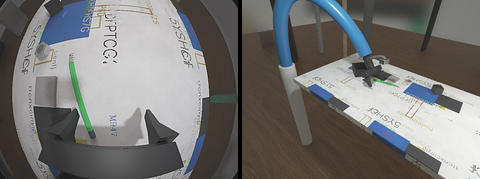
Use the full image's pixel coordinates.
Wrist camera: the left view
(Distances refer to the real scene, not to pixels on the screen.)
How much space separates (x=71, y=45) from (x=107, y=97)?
0.392 ft

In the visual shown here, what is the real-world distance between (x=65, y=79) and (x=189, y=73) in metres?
0.25

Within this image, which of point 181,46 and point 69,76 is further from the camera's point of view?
point 181,46

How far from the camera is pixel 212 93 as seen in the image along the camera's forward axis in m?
0.99

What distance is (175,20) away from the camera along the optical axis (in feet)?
0.53

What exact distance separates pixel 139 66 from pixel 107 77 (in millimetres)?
56

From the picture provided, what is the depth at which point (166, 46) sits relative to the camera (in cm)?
15.0

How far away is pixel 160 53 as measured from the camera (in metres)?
0.15

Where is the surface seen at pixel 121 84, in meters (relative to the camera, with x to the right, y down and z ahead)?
(0.005, -0.008, 0.139)

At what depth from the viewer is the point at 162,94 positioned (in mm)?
143

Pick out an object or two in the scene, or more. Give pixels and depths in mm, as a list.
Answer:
- tile (46,91): 120 mm
- block (56,10): 130 mm
- nut (44,51): 118 mm
- pencil (80,99): 125 mm

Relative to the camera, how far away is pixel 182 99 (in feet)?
0.48

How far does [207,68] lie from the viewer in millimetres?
1012

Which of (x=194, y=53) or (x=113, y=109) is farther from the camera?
(x=194, y=53)

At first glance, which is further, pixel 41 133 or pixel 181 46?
pixel 181 46

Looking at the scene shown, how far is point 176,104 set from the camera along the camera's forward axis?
144 millimetres

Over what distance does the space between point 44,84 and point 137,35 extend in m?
0.19

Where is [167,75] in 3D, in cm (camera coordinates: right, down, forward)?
(9.0, -2.6, 14.6)
